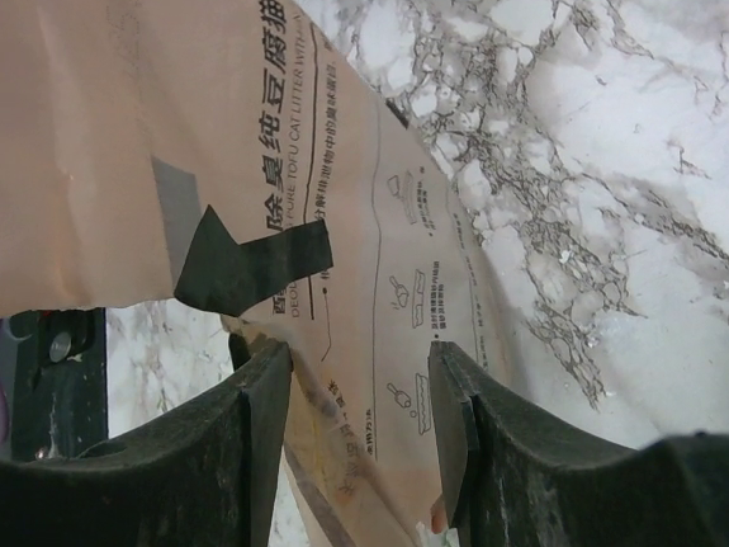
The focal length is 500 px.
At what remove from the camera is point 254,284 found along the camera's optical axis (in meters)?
0.151

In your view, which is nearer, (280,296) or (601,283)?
(280,296)

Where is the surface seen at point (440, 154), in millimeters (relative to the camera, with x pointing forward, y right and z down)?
(372, 57, -88)

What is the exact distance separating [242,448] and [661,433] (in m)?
0.239

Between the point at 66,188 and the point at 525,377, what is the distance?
0.818 ft

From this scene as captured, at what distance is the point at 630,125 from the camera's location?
0.312m

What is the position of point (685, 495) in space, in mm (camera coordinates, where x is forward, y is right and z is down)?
(34, 23, 16)

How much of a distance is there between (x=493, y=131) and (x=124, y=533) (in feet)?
1.153

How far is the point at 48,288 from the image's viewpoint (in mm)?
117

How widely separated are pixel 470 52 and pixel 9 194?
14.10 inches

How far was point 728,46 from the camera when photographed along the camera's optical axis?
0.300 m

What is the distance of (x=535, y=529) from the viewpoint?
5.9cm

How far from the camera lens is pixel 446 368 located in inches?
4.65

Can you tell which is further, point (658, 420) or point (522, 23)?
point (522, 23)

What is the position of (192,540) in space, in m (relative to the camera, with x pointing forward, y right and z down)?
(0.067, -0.024, 0.036)

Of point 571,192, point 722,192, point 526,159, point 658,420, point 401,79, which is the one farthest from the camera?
point 401,79

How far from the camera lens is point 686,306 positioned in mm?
262

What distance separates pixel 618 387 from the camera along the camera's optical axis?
0.865ft

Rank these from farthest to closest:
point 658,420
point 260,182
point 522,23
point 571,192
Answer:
point 522,23, point 571,192, point 658,420, point 260,182

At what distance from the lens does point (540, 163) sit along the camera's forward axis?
33.2cm

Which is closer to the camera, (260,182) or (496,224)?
(260,182)

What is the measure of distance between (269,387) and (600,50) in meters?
0.341

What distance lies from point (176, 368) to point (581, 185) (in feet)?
1.124
